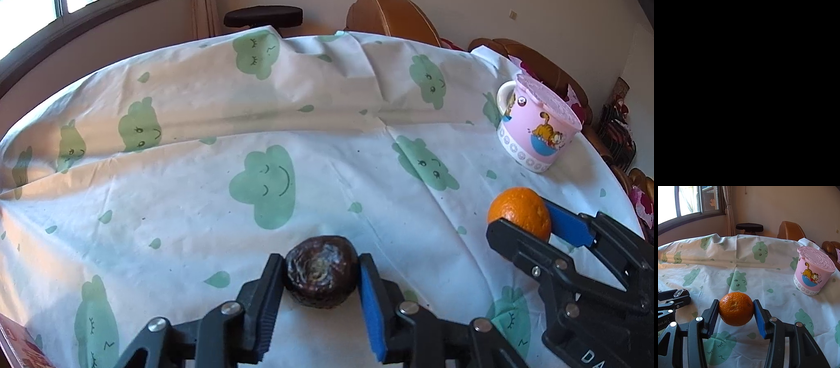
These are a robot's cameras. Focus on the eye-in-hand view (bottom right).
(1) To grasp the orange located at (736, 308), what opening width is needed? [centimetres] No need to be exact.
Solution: roughly 4 cm
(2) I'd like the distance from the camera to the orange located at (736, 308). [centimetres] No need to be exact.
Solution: roughly 10 cm
